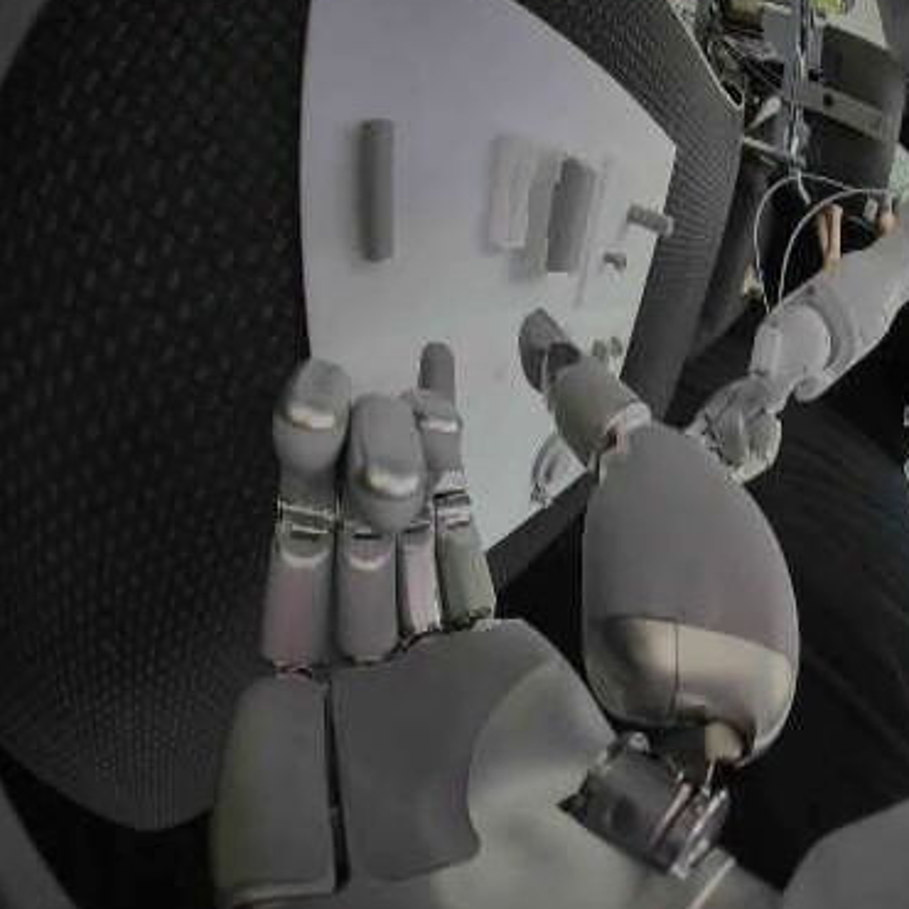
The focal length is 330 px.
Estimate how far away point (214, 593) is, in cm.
15.5
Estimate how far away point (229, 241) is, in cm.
10.3
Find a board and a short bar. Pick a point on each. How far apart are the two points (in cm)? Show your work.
Board: pixel (436, 92), depth ≈ 13.1 cm
Short bar: pixel (377, 190), depth ≈ 12.6 cm
Gap in the image plane ≈ 5.6 cm
Depth gap = 13.1 − 12.6 = 0.5 cm
Straight-line distance = √(gap in the image plane² + depth gap²) = √(5.6² + 0.5²) = 5.6 cm
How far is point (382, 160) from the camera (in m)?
0.120
